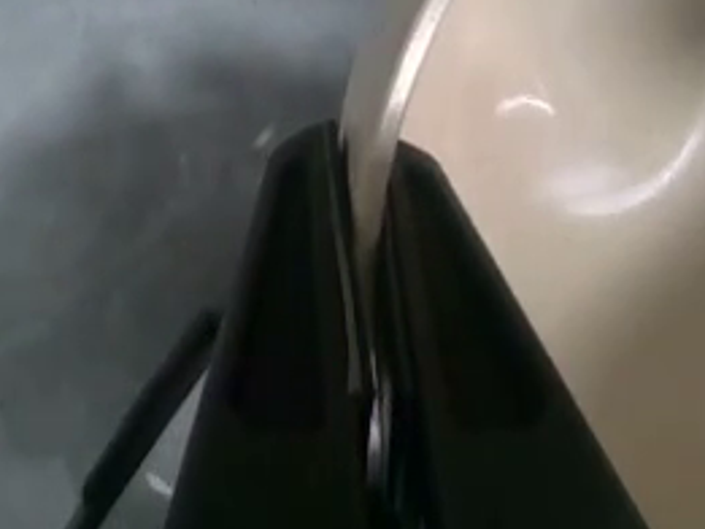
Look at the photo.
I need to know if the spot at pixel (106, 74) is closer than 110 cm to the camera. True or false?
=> true
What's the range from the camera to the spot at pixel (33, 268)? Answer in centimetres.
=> 61.2 cm
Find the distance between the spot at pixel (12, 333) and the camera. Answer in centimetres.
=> 62.1 cm
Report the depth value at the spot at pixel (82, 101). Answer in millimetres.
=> 585 mm
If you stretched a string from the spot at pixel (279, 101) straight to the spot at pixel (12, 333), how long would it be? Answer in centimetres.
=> 25.3 cm
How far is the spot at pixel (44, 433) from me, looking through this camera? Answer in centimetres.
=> 64.6 cm
